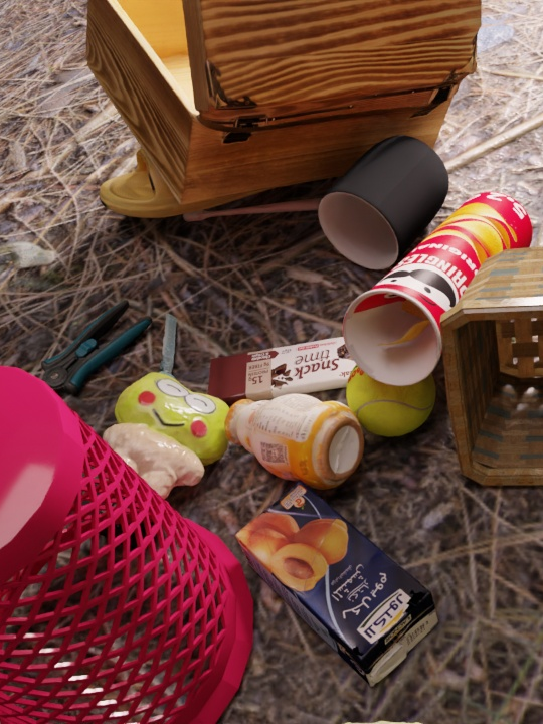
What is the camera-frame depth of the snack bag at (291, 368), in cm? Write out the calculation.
Edge pixels: (207, 389), (355, 363)
Physical size across the view ≈ 12.2 cm
Apparent size = sqrt((355 - 207)^2 + (389 - 363)^2) = 150 px
Focal length ≈ 920 px
Depth = focal length * physical size / apparent size = 920 * 12.2 / 150 = 74.8 cm
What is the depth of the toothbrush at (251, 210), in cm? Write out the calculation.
Edge pixels: (182, 216), (318, 204)
Physical size across the view ≈ 13.5 cm
Apparent size = sqrt((318 - 182)^2 + (216 - 204)^2) = 137 px
Depth = focal length * physical size / apparent size = 920 * 13.5 / 137 = 90.7 cm
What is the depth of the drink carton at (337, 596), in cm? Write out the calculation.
Edge pixels: (264, 510), (411, 650)
Physical size across the view ≈ 13.1 cm
Apparent size = sqrt((411 - 264)^2 + (650 - 510)^2) = 203 px
Depth = focal length * physical size / apparent size = 920 * 13.1 / 203 = 59.4 cm
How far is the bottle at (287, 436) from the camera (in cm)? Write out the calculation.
Edge pixels: (228, 413), (362, 455)
Physical size across the view ≈ 10.3 cm
Apparent size = sqrt((362 - 228)^2 + (455 - 413)^2) = 140 px
Depth = focal length * physical size / apparent size = 920 * 10.3 / 140 = 67.7 cm
